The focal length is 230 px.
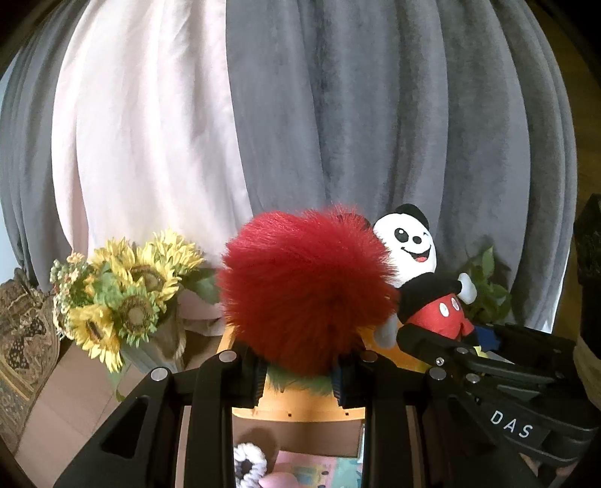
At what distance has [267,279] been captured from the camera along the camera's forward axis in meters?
0.074

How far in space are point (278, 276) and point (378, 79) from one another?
1.213ft

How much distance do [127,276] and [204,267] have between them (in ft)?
0.564

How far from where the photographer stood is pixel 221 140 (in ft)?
1.136

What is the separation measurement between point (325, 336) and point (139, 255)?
32.7cm

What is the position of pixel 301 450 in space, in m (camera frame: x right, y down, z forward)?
(0.006, 0.291, 0.253)

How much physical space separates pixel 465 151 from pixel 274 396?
1.651 feet

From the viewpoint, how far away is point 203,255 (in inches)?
15.46

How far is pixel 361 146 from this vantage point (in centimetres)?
30.0

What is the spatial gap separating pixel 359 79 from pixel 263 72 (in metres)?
0.140

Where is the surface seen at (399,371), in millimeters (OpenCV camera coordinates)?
(36, 41, 68)

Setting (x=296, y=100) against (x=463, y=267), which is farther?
(x=463, y=267)

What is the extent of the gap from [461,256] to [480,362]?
0.371 meters

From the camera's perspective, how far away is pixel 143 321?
0.218 m

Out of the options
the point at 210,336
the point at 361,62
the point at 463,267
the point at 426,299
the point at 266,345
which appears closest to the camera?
the point at 266,345

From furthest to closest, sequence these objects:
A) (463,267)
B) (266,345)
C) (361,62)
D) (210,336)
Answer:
(210,336) > (463,267) > (361,62) > (266,345)

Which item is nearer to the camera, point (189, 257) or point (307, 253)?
point (307, 253)

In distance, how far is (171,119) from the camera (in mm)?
268

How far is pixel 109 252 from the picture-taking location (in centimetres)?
25.8

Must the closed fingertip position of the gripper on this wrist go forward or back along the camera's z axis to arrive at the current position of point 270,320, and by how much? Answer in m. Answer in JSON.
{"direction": "back", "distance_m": 0.057}

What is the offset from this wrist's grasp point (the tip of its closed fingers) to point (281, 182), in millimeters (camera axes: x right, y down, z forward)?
(-24, -141, 193)

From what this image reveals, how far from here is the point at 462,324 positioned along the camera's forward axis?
0.382 feet

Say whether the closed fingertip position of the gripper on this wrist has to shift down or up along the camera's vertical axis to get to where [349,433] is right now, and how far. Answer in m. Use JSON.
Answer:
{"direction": "down", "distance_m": 0.247}

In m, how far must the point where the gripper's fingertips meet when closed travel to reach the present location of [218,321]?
0.407

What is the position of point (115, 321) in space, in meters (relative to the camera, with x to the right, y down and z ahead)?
(-0.209, 0.076, 0.195)

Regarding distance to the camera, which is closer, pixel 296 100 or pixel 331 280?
pixel 331 280

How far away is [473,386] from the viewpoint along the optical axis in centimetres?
6.1
